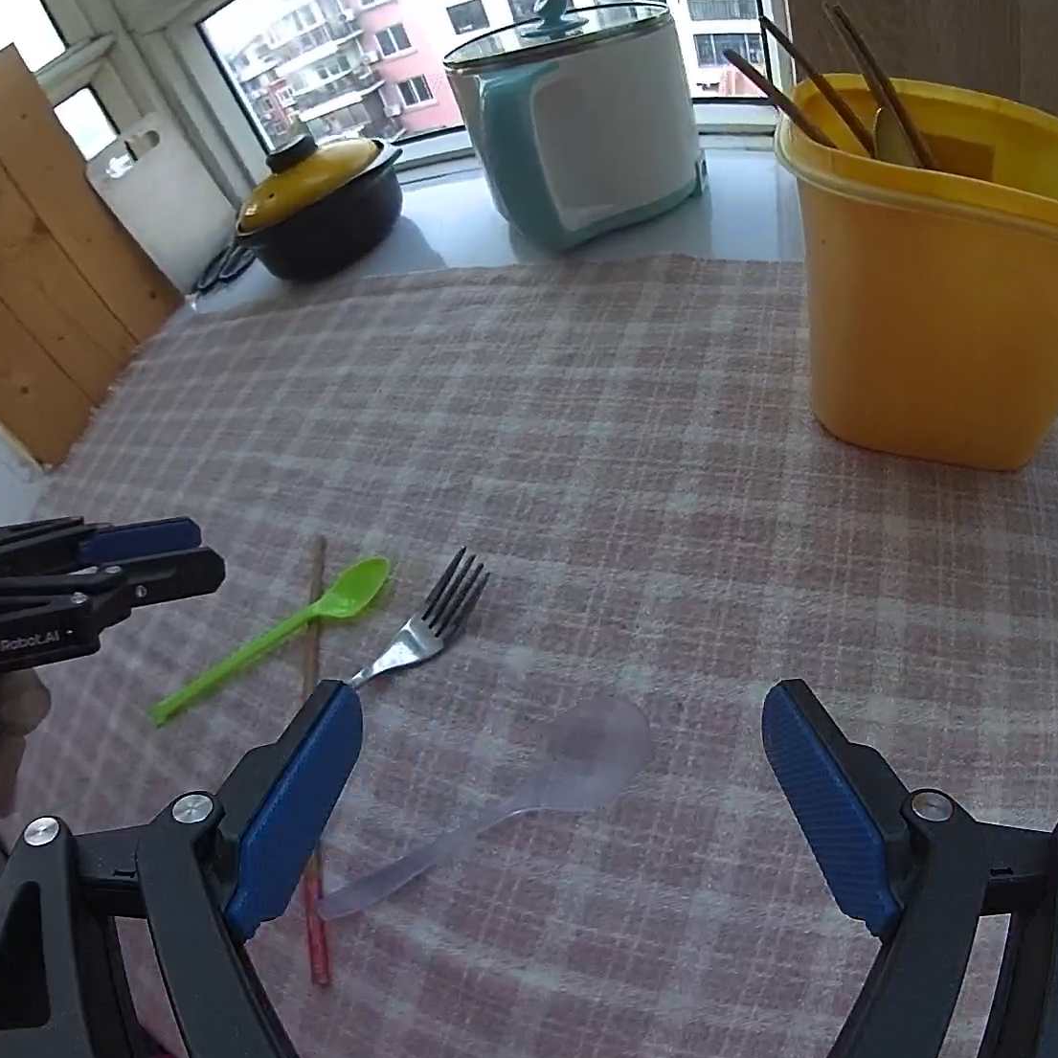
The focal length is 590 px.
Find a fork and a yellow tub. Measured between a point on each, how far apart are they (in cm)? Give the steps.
Fork: at (432, 628), depth ≈ 25.0 cm
Yellow tub: at (958, 293), depth ≈ 14.9 cm
Offset across the image ≈ 22.1 cm
Depth offset = 25.0 - 14.9 = 10.1 cm
Distance = √(offset across the image² + depth offset²) = √(22.1² + 10.1²) = 24.3 cm
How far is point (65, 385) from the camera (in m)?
0.46
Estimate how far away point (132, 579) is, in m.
0.18
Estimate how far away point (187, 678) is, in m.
0.27
